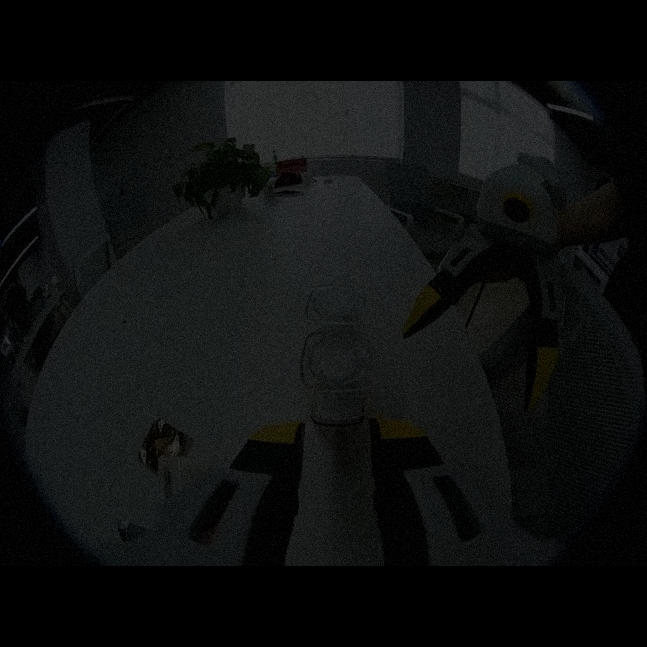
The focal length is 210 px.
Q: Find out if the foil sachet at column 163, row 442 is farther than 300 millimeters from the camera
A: no
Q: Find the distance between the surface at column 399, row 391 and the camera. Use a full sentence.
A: Looking through the camera, the surface at column 399, row 391 is about 195 millimeters away.
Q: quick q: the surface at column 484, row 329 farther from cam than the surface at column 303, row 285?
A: yes
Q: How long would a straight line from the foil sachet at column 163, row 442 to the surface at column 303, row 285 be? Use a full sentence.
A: Taking depth into account, the foil sachet at column 163, row 442 and the surface at column 303, row 285 are 287 millimeters apart.
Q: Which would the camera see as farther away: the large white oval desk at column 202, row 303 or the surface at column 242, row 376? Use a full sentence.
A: In terms of distance to the camera, between the large white oval desk at column 202, row 303 and the surface at column 242, row 376 the larger belongs to the large white oval desk at column 202, row 303.
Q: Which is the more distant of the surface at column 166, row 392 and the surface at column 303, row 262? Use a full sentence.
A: Of the surface at column 166, row 392 and the surface at column 303, row 262, the camera is farther from the surface at column 303, row 262.
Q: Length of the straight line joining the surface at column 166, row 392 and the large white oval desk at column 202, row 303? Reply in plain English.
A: Straight-line distance, the surface at column 166, row 392 to the large white oval desk at column 202, row 303: 161 millimeters.
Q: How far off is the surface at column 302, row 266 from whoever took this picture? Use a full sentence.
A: The surface at column 302, row 266 sits 364 millimeters from the camera.
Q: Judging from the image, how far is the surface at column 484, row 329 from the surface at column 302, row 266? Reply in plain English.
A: Straight-line distance, the surface at column 484, row 329 to the surface at column 302, row 266: 1440 millimeters.
